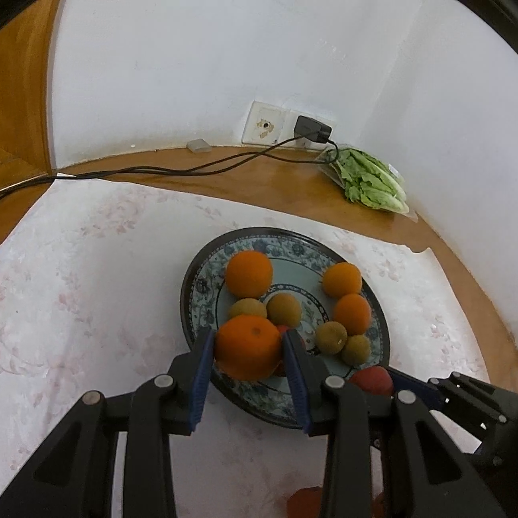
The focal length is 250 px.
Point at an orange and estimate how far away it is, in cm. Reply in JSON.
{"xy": [248, 353], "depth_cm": 11.0}
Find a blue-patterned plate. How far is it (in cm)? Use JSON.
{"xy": [299, 259], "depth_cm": 23.2}
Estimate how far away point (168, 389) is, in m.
0.073
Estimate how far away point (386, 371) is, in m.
0.129
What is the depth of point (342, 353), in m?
0.168
